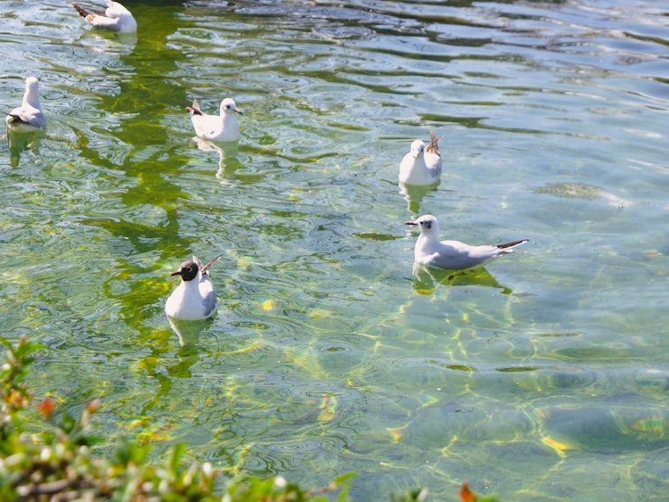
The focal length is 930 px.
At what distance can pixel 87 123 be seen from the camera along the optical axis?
12691mm

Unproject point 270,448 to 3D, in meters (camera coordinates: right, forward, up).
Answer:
(-0.46, 6.68, -1.42)

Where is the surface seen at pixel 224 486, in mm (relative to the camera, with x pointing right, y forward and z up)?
(-727, 6111, -1549)

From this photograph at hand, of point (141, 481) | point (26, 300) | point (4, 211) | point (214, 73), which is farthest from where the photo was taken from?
point (214, 73)

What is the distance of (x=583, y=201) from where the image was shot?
36.3ft

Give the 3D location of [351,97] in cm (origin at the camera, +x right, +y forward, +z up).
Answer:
(26, 1404, 232)

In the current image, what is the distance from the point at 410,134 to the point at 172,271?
4.90 meters

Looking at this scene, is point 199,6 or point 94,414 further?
point 199,6

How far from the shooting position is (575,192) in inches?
446

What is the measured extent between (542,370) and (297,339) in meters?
2.10

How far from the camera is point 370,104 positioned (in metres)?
13.8

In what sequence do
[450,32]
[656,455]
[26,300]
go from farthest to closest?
[450,32]
[26,300]
[656,455]

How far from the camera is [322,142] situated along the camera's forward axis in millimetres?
12379

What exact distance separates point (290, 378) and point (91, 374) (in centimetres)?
158

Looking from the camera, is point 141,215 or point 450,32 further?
point 450,32

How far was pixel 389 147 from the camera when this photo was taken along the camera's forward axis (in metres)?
12.4

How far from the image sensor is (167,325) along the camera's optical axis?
8229mm

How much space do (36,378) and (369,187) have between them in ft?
17.0

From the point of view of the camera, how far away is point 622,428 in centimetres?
714

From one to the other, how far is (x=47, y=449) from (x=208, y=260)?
20.1 feet

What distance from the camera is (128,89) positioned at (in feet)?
46.4

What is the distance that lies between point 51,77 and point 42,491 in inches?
483

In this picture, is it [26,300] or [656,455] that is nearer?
[656,455]
